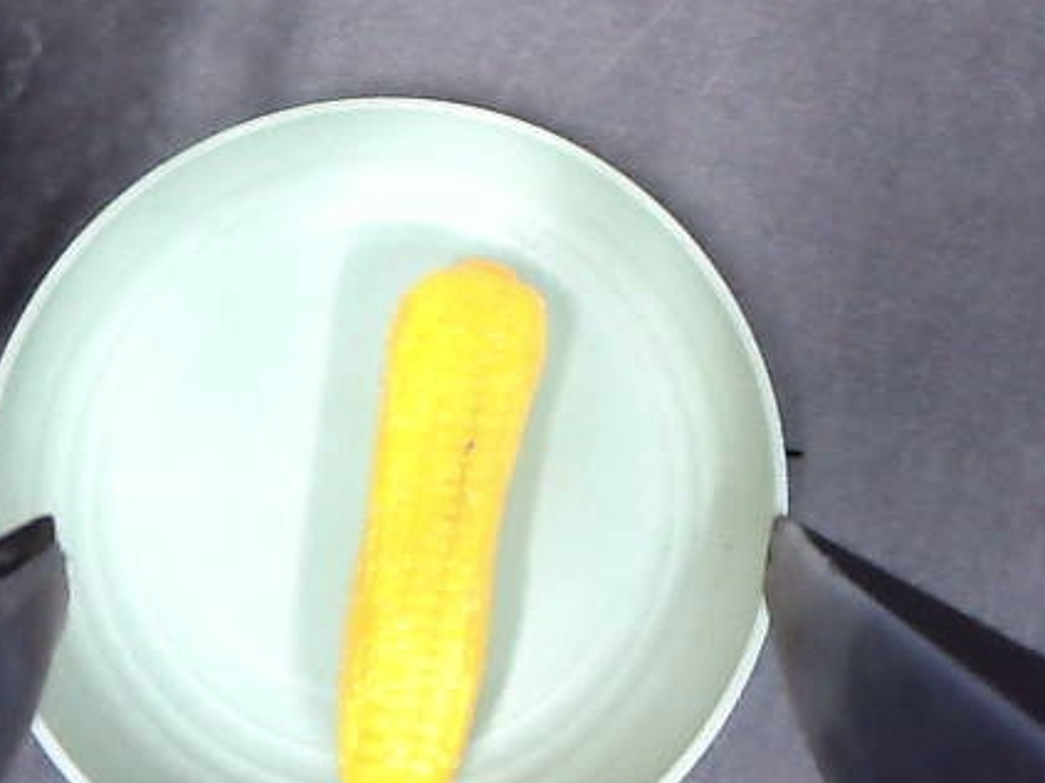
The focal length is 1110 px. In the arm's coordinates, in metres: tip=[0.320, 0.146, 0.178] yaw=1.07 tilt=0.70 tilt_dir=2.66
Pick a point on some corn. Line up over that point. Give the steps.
Corn: pixel (445, 532)
Spot straight below the gripper: (417, 622)
Error right in the image ~ 0.006 m
Error up in the image ~ 0.020 m
Image right, in the arm's axes = (cos(yaw), sin(yaw)) = (cos(1.07), sin(1.07)) = (0.480, 0.877)
Image up, in the arm's axes = (-sin(yaw), cos(yaw)) = (-0.877, 0.480)
Move = error right * image right + error up * image up = 0.006 * (0.480, 0.877) + 0.020 * (-0.877, 0.480) = (-0.015, 0.015) m
New position = tip + move = (0.320, 0.146) + (-0.015, 0.015) = (0.305, 0.161) m
Length of the move = sqrt((-0.015)**2 + 0.015**2) = 0.021 m
Lined up already (within 0.02 m)? 0.021 >= 0.02, so no
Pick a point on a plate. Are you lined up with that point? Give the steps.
Plate: pixel (179, 361)
Spot straight below the gripper: (417, 622)
Error right in the image ~ -0.066 m
Error up in the image ~ 0.071 m
Image right, in the arm's axes = (cos(yaw), sin(yaw)) = (cos(1.07), sin(1.07)) = (0.480, 0.877)
Image up, in the arm's axes = (-sin(yaw), cos(yaw)) = (-0.877, 0.480)
Move = error right * image right + error up * image up = -0.066 * (0.480, 0.877) + 0.071 * (-0.877, 0.480) = (-0.094, -0.024) m
New position = tip + move = (0.320, 0.146) + (-0.094, -0.024) = (0.226, 0.122) m
Length of the move = sqrt((-0.094)**2 + (-0.024)**2) = 0.097 m
Lined up (within 0.02 m)? 0.097 >= 0.02, so no
